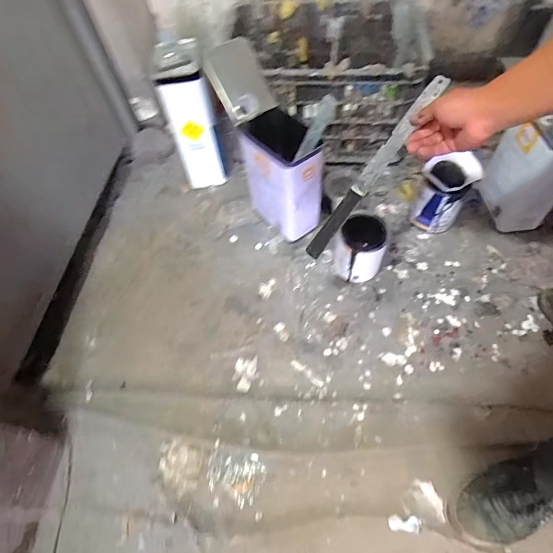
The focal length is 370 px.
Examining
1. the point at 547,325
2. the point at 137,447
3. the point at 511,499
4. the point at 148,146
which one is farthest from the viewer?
the point at 148,146

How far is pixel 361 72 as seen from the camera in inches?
32.59

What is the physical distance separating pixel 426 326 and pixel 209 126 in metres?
0.690

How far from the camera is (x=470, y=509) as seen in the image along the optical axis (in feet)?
1.892

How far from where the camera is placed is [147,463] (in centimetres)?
69.8

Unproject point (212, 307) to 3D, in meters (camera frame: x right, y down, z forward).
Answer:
(-0.150, 0.074, 0.870)

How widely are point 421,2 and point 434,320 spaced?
95.8 cm

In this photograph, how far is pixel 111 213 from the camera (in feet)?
3.523

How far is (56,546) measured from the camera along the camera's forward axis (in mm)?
635

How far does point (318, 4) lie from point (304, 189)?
64.3cm

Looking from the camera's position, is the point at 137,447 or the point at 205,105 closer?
the point at 137,447

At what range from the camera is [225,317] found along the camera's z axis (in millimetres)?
849

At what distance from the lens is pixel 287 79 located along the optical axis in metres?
0.854

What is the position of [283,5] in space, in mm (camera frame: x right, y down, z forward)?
(19, -767, 1050)

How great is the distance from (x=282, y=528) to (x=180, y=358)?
1.237 ft

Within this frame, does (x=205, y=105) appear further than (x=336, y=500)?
Yes

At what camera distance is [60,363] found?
2.745ft

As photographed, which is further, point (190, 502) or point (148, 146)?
point (148, 146)

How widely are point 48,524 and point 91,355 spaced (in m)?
0.320

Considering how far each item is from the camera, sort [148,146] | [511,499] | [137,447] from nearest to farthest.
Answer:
[511,499] → [137,447] → [148,146]

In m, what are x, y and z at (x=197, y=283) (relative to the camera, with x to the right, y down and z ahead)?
(-0.195, 0.017, 0.913)

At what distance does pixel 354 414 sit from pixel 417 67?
754 mm

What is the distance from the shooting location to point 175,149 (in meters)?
1.156
